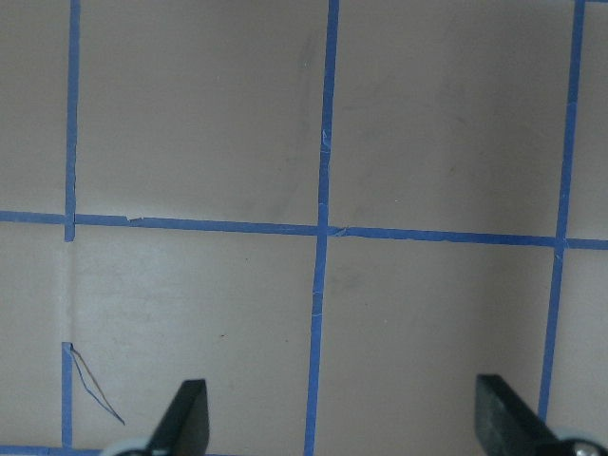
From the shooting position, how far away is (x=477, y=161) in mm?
433

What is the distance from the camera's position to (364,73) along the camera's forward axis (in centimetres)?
42.4

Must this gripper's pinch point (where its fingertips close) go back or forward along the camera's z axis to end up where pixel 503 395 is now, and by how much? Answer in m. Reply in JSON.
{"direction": "back", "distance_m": 0.033}

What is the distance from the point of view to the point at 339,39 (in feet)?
1.38

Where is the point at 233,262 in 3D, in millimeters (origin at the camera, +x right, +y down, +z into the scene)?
(-72, 34, 436)

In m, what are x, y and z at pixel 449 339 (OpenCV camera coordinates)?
(0.145, 0.113, 0.447)

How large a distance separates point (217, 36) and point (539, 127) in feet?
1.06

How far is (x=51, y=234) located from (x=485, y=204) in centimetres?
42.6

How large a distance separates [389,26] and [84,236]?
35.7 cm

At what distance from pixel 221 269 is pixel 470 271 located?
9.75 inches

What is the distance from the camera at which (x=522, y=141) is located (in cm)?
43.2

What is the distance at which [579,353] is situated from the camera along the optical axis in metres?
0.45

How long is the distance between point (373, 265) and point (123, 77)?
0.30 m

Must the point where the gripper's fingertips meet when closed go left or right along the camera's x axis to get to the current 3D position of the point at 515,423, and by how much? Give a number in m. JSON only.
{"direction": "right", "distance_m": 0.044}

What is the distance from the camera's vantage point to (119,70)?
16.50 inches

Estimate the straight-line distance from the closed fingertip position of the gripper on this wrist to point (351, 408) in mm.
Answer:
318

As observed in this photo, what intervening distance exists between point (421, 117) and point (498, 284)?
18.4 centimetres

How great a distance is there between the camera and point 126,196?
428 mm

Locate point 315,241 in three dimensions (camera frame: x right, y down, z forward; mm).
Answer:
(10, 14, 436)

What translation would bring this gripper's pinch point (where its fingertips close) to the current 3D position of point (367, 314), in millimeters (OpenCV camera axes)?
(50, 29, 283)

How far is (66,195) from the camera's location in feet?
1.40

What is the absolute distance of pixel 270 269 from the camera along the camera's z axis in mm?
437
